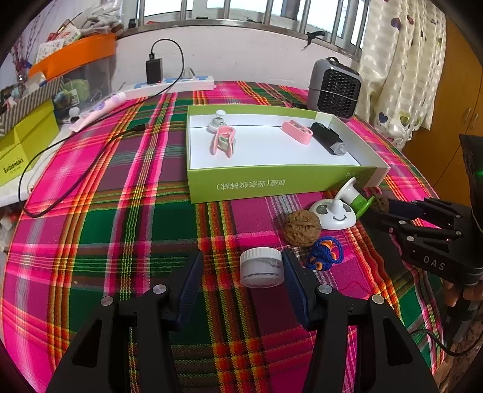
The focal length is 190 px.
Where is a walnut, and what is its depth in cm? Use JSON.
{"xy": [301, 229], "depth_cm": 12.7}
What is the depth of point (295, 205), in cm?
16.7
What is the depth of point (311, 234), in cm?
12.6
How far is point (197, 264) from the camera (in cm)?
9.9
